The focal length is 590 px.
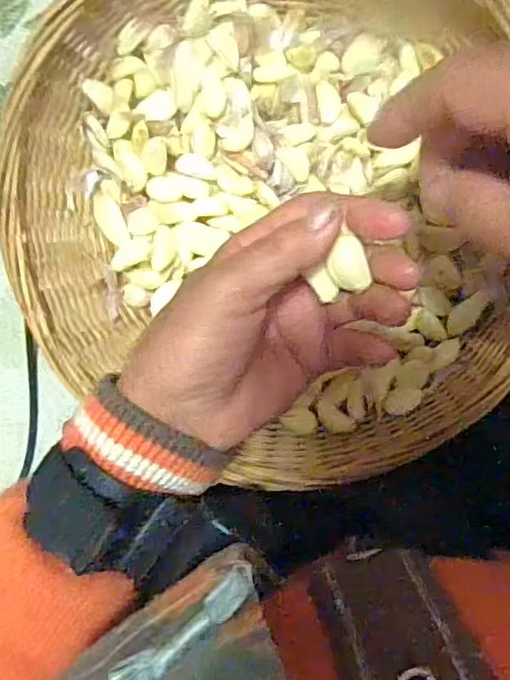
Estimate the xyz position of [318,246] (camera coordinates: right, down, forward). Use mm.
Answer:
(24, -34, 214)

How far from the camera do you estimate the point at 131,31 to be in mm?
275

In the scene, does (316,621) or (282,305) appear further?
(282,305)

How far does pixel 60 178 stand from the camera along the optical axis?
0.942ft

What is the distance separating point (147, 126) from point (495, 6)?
0.524 ft

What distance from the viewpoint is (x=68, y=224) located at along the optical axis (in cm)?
29.3

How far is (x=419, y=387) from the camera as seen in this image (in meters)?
0.29

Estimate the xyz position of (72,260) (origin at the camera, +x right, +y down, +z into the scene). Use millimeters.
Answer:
(-88, -39, 294)

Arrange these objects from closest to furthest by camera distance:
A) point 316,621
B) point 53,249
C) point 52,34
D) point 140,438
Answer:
point 316,621 < point 140,438 < point 52,34 < point 53,249

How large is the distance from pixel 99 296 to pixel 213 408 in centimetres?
10.9

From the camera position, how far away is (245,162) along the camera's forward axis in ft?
0.94

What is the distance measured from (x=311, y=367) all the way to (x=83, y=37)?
0.18 metres

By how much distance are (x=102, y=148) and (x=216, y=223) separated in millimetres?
65

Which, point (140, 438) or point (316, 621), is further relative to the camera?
point (140, 438)

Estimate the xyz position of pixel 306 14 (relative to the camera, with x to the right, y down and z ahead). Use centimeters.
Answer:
(2.6, -16.1, 28.7)

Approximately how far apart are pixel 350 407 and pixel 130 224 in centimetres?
14.6

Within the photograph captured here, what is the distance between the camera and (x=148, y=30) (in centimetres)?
27.6

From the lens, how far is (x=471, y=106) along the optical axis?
0.517 ft

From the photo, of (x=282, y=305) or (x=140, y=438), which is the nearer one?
(x=140, y=438)

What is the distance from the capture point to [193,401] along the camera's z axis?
8.79 inches

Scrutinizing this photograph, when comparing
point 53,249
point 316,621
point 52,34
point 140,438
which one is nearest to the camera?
point 316,621

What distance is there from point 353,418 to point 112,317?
0.13 metres

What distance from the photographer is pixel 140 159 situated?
0.29m
